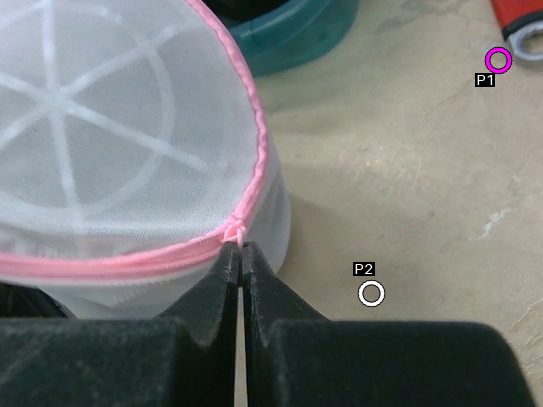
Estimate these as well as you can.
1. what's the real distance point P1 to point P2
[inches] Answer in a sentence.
Point P1 and point P2 sit about 7.3 inches from each other.
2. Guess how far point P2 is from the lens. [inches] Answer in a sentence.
Relative to the camera, point P2 sits at a depth of 10.7 inches.
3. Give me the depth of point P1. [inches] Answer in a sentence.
From the lens, point P1 is about 11.4 inches away.
